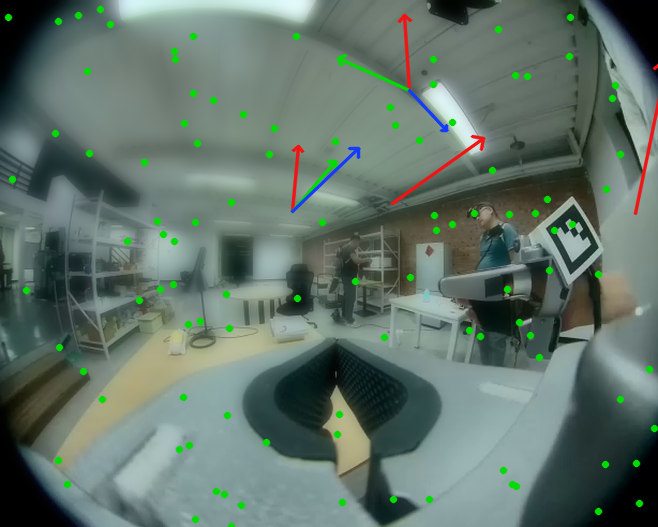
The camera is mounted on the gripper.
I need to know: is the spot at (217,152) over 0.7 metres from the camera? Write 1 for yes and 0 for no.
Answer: 1
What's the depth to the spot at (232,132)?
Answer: 1.52 metres
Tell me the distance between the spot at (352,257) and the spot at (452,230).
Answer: 2.00 metres
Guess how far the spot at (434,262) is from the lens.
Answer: 2.40 metres
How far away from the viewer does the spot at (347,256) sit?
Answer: 2.57 metres
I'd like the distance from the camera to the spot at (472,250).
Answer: 2.27 metres
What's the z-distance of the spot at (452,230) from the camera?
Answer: 2.56 metres
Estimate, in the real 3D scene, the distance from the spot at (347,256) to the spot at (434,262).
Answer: 1.46 metres
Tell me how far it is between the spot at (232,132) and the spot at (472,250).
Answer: 4.03 metres
